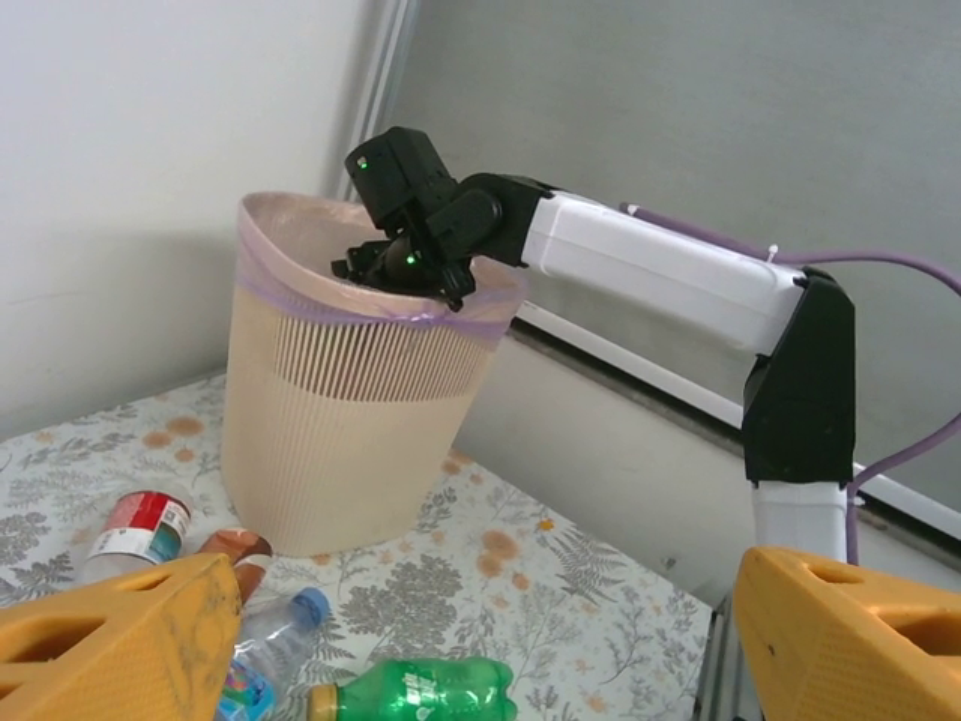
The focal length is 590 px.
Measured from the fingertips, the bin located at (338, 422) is 431 millimetres away.
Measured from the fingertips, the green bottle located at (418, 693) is 404 millimetres away.
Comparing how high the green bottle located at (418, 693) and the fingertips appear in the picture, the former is lower.
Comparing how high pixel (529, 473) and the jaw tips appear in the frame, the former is higher.
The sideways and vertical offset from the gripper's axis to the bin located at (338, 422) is 122 millimetres to the left and 194 millimetres down.
